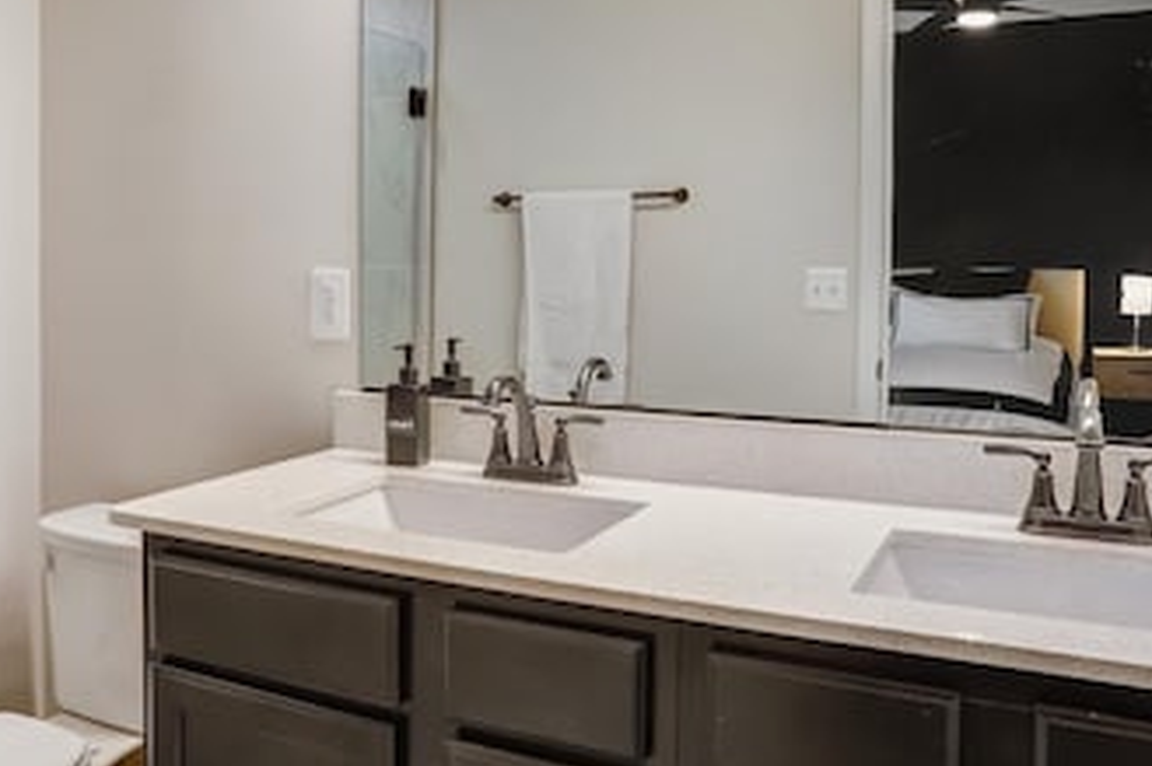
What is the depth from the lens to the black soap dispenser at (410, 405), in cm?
183.5
